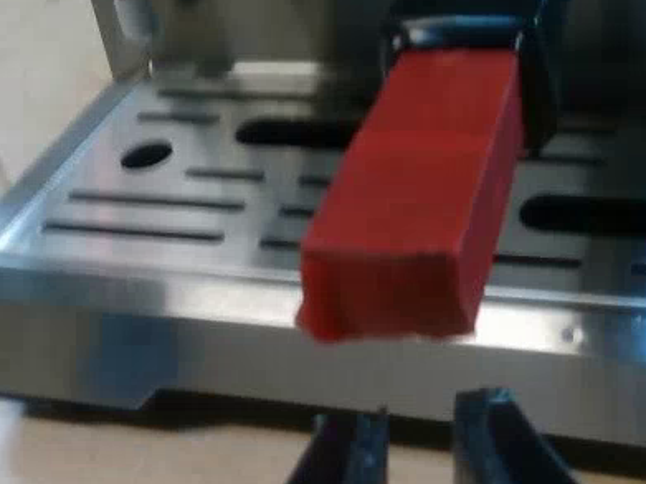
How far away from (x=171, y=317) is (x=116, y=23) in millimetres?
153

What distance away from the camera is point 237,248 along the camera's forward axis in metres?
0.307

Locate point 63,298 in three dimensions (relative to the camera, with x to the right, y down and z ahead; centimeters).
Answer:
(-7.8, 1.7, 31.4)

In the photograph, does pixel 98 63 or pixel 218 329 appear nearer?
pixel 218 329

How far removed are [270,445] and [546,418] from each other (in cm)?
9.5

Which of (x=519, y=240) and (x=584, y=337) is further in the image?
(x=519, y=240)

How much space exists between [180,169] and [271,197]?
41 millimetres

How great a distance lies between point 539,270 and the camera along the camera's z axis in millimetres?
269

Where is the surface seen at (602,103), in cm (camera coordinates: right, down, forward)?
(9.1, -4.6, 32.5)

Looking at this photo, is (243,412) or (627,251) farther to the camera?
(243,412)

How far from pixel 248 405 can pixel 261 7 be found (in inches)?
5.72

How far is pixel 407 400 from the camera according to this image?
280 mm

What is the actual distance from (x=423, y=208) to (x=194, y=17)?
10.88 inches

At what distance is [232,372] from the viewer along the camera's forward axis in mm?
300

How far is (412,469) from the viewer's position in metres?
0.299

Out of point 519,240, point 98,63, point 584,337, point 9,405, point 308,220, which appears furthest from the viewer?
point 98,63

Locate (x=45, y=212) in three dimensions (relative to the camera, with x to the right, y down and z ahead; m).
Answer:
(-0.092, -0.010, 0.345)

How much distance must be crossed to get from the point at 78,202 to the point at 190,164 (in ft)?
0.127

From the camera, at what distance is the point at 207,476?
0.316 metres

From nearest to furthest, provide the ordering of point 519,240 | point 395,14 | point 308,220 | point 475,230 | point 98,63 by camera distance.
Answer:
1. point 475,230
2. point 395,14
3. point 519,240
4. point 308,220
5. point 98,63

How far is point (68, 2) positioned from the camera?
0.638 meters

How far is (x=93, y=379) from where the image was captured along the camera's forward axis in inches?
12.70

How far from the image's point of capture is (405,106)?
0.495ft
